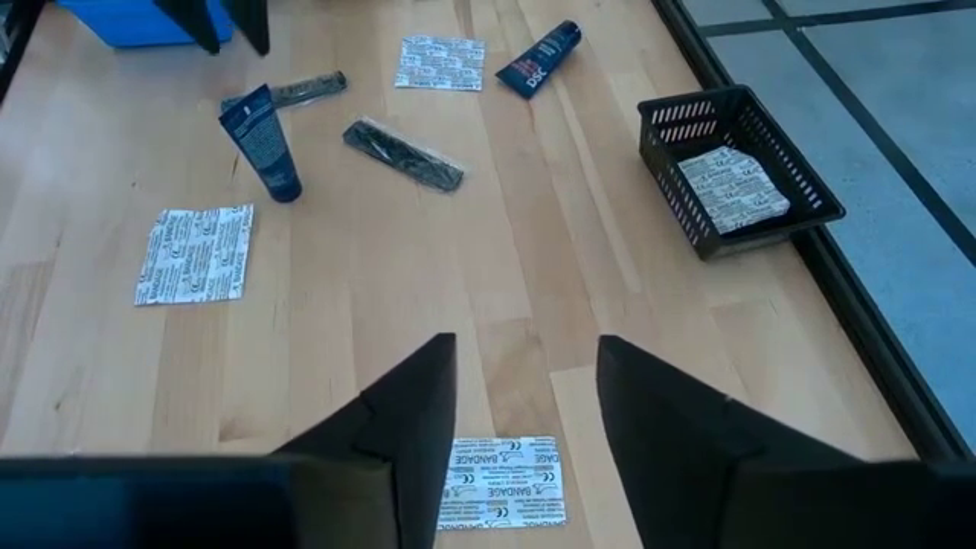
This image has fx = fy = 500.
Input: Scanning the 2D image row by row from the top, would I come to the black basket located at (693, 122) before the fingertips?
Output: yes
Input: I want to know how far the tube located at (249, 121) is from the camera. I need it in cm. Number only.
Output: 36.6
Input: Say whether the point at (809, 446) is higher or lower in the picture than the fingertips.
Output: lower
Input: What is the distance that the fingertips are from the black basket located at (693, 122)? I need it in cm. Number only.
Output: 43.1
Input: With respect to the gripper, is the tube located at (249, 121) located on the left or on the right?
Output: left
